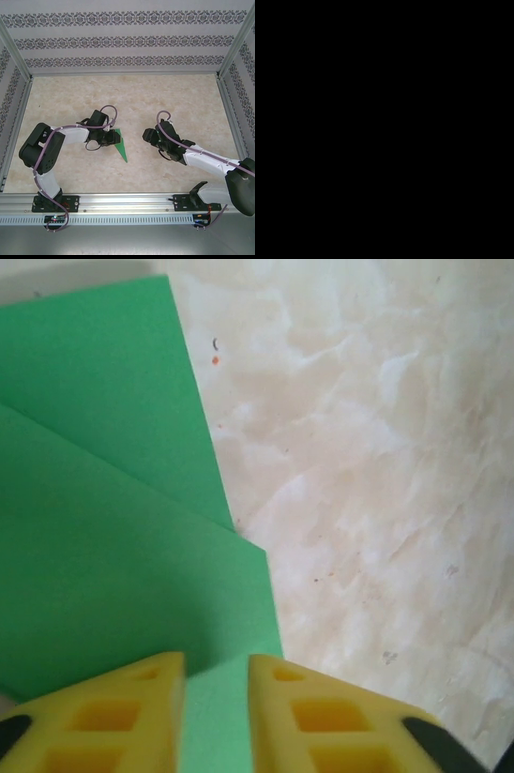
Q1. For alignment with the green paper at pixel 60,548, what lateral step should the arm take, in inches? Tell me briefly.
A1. Just about 1.1 inches to the left.

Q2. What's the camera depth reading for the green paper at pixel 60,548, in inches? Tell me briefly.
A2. 2.8 inches.

